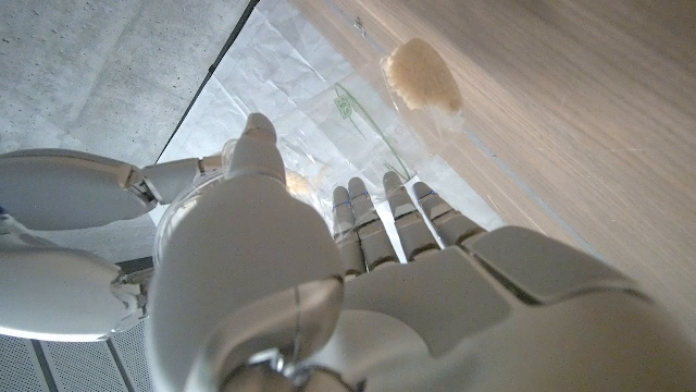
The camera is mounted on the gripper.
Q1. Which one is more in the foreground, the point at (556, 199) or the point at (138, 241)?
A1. The point at (556, 199)

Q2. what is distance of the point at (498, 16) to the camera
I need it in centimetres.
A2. 15.3 centimeters

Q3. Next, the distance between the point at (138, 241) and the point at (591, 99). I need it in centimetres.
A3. 180.5 centimeters

